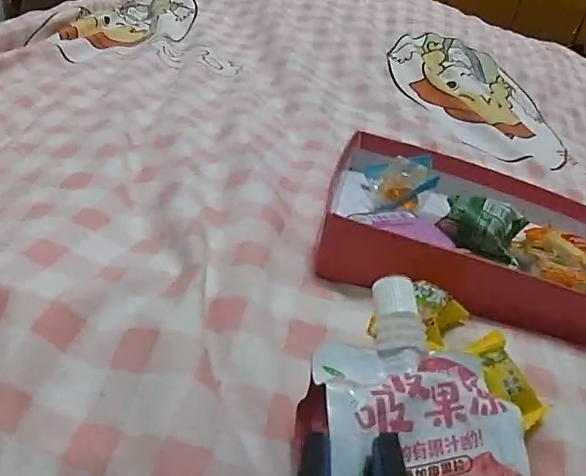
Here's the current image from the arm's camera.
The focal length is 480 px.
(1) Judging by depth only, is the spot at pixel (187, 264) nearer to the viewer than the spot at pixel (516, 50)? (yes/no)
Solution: Yes.
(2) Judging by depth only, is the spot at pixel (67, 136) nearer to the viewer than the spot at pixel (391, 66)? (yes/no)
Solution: Yes.
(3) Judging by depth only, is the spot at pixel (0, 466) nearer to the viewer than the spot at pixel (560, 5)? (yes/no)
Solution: Yes.
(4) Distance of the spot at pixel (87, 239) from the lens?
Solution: 21.0 centimetres.
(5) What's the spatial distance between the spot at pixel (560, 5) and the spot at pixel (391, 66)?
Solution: 242.5 centimetres.
